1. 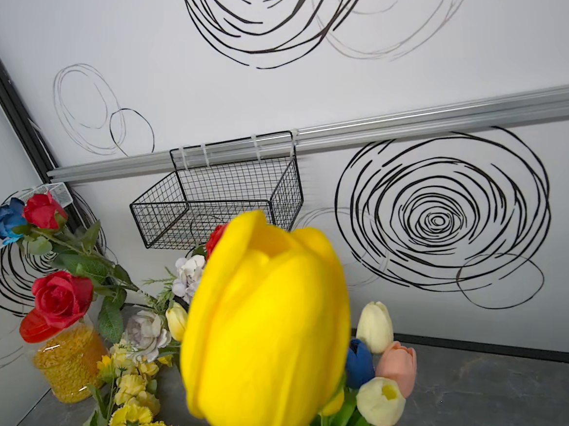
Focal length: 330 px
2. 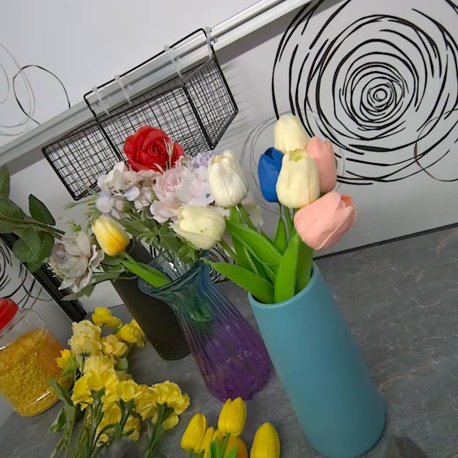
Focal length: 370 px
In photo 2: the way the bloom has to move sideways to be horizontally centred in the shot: left.
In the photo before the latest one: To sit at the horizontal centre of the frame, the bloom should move left.
